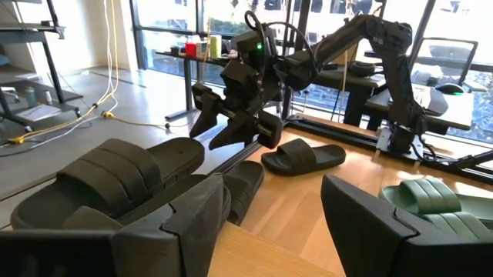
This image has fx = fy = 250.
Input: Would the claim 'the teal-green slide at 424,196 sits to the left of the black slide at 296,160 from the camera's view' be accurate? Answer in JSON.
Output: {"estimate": "no"}
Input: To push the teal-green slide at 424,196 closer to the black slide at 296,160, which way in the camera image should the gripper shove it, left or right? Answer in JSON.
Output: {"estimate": "left"}
